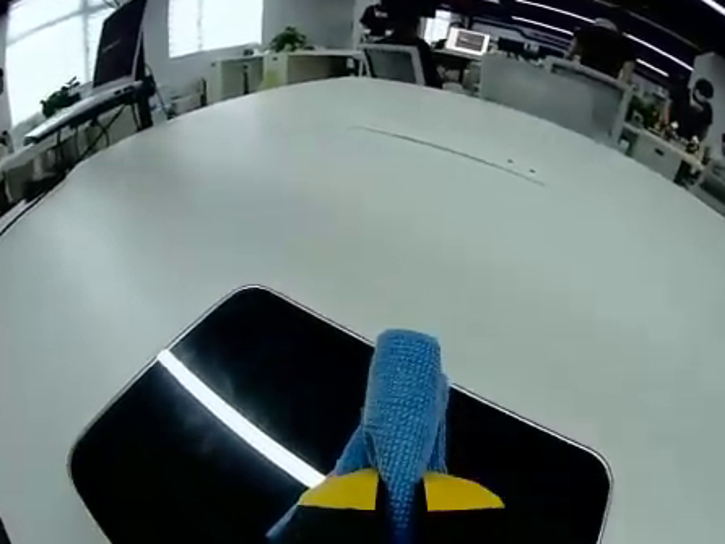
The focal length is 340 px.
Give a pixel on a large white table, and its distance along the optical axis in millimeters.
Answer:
(525,252), 256 millimeters

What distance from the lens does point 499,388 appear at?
0.16m

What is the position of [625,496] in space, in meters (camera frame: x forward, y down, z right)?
(0.102, 0.104, 0.128)

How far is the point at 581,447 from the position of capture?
122mm

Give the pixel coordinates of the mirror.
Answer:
(166, 461)

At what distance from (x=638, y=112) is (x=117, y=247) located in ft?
11.02

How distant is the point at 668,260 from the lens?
0.29 meters

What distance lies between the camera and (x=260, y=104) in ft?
2.23

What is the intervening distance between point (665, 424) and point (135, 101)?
112.1 cm

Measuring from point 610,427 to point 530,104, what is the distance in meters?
1.13

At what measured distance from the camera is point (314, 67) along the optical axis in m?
3.65

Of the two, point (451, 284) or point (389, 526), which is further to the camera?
point (451, 284)

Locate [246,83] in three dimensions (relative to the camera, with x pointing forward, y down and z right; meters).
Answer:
(4.288, -2.814, -1.704)

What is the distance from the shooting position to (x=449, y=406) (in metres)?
0.14

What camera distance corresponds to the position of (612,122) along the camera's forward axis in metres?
1.23

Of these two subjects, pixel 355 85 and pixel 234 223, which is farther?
pixel 355 85

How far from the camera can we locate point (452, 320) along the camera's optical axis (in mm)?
192

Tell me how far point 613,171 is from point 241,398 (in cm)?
73.7

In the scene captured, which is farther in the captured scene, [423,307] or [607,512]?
[423,307]
